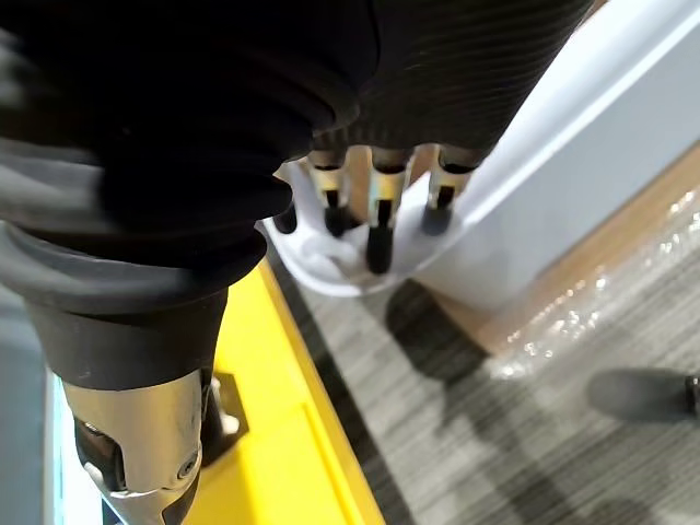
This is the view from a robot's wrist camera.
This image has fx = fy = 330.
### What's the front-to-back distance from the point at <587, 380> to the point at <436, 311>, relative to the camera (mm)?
Approximately 126 mm.

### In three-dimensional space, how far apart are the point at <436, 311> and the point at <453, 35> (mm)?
Straight line: 558 mm.

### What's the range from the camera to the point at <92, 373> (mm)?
Roughly 82 mm.

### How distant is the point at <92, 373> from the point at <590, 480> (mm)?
It comes to 588 mm.

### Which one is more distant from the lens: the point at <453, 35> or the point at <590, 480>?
The point at <590, 480>, it's more distant.

